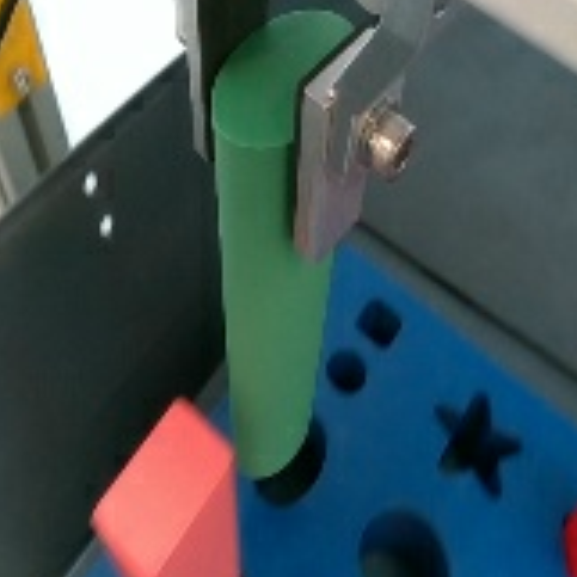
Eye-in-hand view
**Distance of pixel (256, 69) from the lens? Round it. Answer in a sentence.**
It's about 0.14 meters away.

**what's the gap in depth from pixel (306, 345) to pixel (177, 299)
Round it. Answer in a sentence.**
I'd say 0.15 meters.

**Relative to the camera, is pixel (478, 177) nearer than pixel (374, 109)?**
no

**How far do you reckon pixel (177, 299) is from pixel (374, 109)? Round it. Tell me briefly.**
Roughly 0.23 meters in a straight line.

